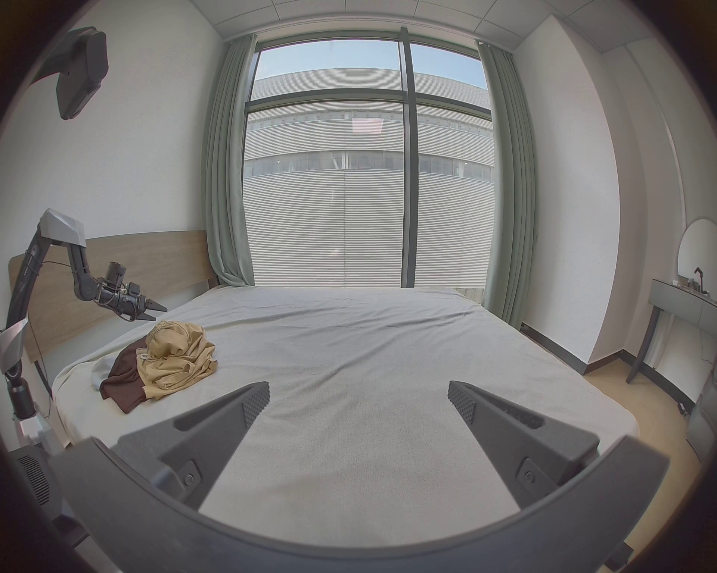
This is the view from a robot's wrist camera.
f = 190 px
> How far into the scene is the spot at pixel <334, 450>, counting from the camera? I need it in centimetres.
30.4 centimetres
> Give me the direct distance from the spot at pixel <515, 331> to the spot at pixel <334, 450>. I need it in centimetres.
90.2 centimetres
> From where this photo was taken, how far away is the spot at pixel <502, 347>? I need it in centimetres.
61.6 centimetres
